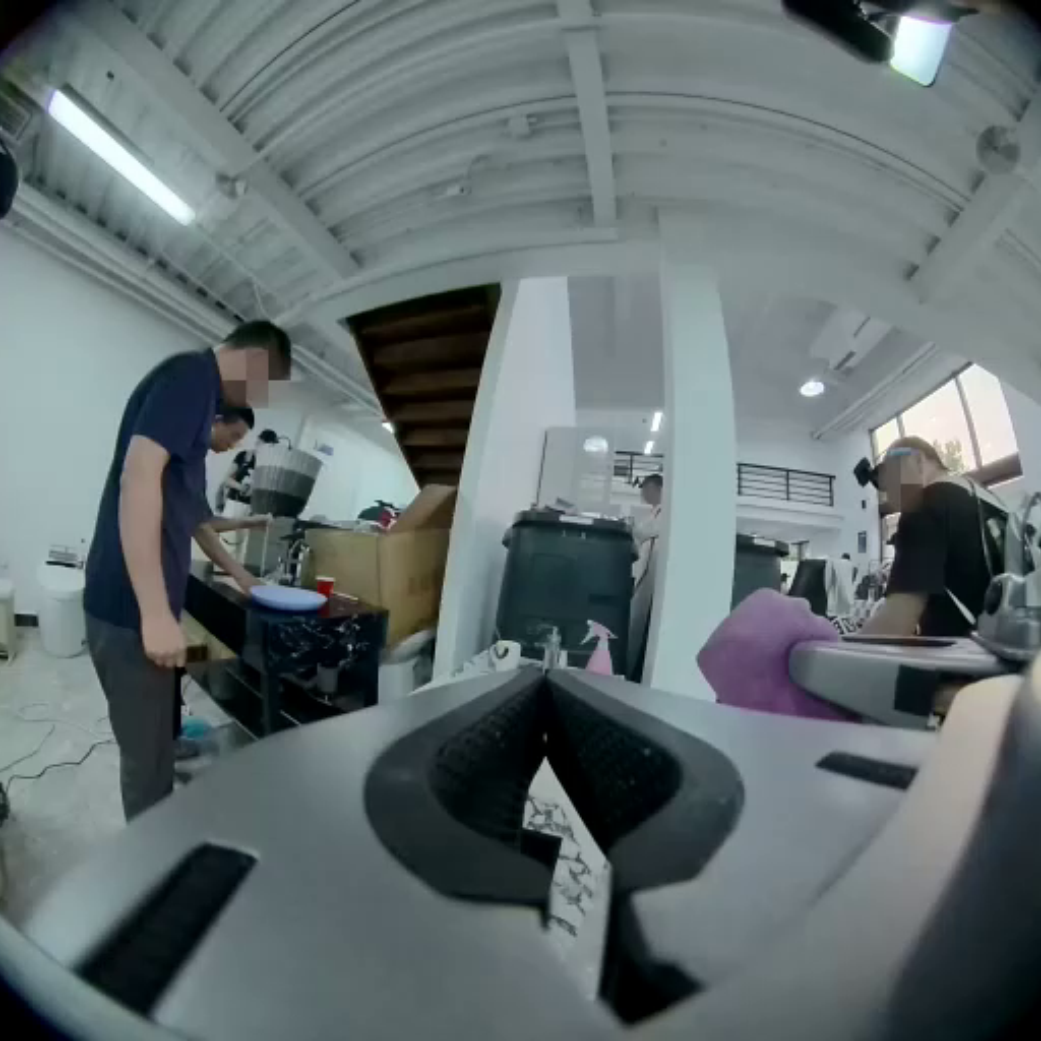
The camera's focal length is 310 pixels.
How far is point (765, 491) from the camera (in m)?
5.12
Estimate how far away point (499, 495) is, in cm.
158.9
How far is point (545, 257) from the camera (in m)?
1.35
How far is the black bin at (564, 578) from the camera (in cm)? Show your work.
Physical span ≈ 55.0 cm
Opposite edges: (502, 581), (631, 595)
Span in pixels = √((631 − 502)² + (595 − 581)²) = 130 px
Distance = focal length × physical span / span in pixels = 310 × 55.0 / 130 = 131.2 cm
